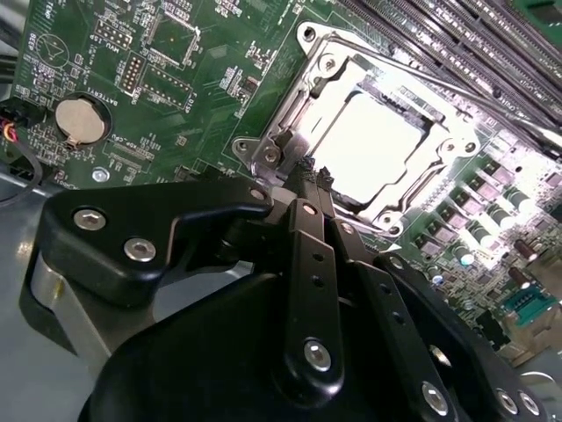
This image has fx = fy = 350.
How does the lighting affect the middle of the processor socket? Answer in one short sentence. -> It is overexposed, so the middle of the socket looks washed out to white.
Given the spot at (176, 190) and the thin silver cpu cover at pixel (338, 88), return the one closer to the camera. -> the spot at (176, 190)
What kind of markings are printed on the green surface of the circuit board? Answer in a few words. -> Small white lines and lettering
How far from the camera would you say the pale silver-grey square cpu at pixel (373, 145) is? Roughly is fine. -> around 6 inches
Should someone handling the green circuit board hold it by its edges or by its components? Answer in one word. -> Edges
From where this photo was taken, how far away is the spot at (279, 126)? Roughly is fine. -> around 6 inches
